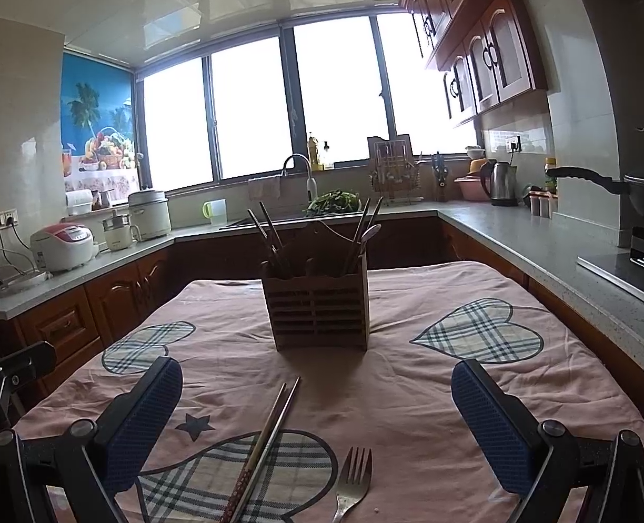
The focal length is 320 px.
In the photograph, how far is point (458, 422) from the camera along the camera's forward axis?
26.9 cm

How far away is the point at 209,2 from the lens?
1.48 meters

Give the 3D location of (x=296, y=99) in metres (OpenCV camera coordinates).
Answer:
(-0.177, -1.157, 2.112)

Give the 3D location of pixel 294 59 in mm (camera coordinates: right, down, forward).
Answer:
(-190, -1476, 2037)

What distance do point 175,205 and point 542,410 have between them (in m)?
2.46

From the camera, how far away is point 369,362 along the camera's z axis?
1.371 feet

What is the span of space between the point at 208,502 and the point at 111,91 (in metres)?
2.72

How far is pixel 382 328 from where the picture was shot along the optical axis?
508 mm

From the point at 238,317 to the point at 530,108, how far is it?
1.42 m

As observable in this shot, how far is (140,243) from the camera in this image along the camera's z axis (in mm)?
1629

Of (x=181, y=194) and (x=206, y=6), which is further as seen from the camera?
(x=181, y=194)

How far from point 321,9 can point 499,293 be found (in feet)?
7.59

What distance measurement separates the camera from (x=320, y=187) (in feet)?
6.66

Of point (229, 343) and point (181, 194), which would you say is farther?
point (181, 194)

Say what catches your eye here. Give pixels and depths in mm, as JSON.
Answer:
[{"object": "wooden slatted utensil holder", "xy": [316, 311], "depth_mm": 456}, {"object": "metal fork", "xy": [344, 499], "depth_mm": 212}]

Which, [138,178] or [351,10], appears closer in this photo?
[351,10]

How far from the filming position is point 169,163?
7.721ft

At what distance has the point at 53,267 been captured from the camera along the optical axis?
1.07m
